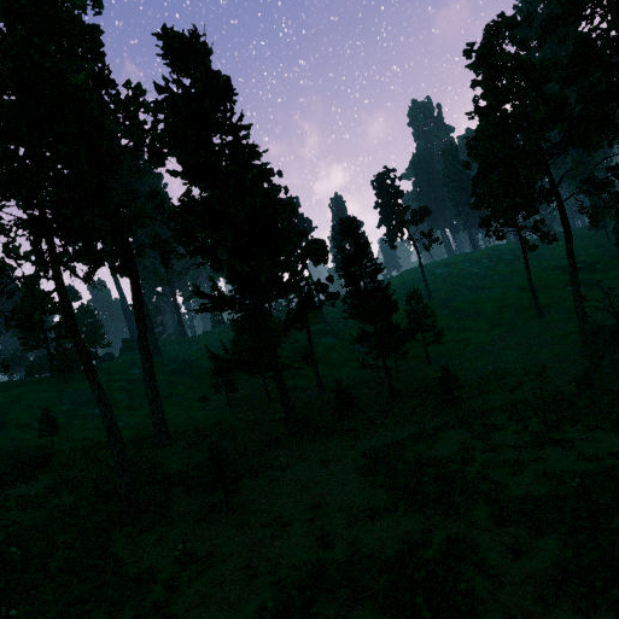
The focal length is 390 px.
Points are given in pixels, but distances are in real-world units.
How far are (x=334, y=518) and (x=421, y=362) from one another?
3426cm

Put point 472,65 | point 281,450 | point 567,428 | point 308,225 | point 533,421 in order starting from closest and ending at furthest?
point 567,428, point 533,421, point 281,450, point 472,65, point 308,225

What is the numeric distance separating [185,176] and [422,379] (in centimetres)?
2719

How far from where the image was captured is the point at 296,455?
2578 cm

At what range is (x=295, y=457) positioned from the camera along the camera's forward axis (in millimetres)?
25477

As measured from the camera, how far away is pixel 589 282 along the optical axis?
5577cm

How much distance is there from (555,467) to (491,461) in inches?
105

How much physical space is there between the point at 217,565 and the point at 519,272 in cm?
7093

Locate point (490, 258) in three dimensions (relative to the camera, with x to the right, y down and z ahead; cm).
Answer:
(3639, -1000, 7979)

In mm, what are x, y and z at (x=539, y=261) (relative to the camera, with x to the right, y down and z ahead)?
(42177, -8646, 72864)

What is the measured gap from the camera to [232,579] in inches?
534

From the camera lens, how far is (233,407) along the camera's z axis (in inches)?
1672

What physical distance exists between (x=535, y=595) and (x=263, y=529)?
413 inches

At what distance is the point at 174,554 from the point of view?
15645 mm

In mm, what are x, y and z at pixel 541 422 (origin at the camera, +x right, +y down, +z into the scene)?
(13380, 6634, 22596)

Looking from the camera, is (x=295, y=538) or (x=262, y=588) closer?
(x=262, y=588)

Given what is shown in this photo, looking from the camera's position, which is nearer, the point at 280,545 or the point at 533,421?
the point at 280,545

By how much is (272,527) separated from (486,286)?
208 ft

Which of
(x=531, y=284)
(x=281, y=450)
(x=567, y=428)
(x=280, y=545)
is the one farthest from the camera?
(x=531, y=284)

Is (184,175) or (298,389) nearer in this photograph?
(184,175)

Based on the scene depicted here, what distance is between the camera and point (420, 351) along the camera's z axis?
171 ft

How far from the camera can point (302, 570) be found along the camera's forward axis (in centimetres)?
1333

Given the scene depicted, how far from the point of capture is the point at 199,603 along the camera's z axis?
1258 cm
